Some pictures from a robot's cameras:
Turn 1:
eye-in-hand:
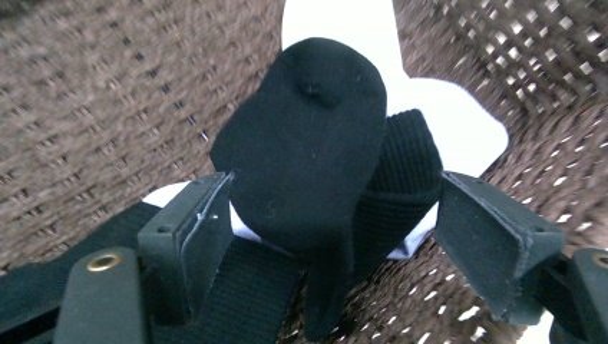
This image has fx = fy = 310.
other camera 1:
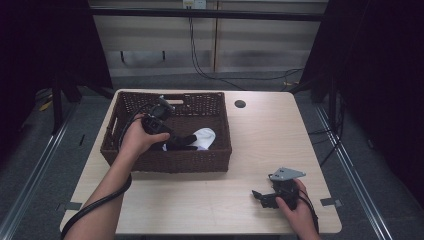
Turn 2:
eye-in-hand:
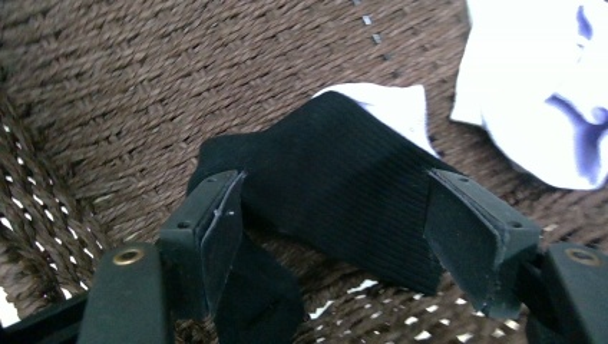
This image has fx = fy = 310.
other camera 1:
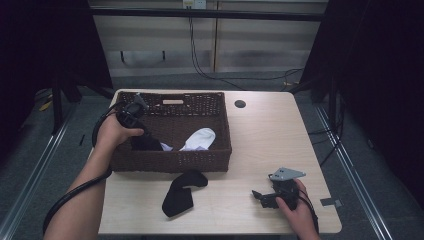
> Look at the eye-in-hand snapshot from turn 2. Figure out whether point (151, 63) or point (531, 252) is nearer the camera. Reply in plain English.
Point (531, 252) is nearer.
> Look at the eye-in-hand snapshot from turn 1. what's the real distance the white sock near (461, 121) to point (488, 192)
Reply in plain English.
Around 11.5cm, point to point.
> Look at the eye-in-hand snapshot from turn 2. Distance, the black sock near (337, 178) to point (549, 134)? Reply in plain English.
Estimated: 11.6cm.
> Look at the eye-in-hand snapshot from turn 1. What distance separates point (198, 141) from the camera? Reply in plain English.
Its depth is about 18.9cm.
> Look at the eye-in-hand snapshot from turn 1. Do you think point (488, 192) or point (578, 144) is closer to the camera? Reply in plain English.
Point (488, 192), by the look of it.
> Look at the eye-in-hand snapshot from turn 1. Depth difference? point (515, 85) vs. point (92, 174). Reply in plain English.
I'd say 3.9cm.
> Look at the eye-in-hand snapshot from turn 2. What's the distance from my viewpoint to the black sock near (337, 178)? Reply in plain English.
Around 15.5cm.
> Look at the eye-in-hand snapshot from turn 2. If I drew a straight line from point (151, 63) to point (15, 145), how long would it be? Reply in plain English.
Around 7.2cm.
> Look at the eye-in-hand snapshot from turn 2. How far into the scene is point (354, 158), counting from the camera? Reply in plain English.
That's 15.6cm.
